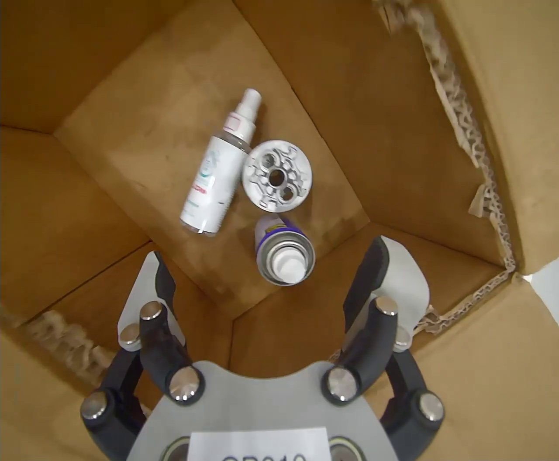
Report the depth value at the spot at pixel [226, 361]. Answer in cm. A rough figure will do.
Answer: roughly 22 cm
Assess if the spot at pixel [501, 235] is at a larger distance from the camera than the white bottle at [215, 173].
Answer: no
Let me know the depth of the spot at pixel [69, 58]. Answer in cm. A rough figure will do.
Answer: roughly 15 cm
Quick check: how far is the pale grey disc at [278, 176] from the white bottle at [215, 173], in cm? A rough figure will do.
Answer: roughly 6 cm
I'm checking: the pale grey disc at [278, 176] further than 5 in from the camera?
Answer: yes
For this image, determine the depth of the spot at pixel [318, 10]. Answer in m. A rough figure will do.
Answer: roughly 0.12 m
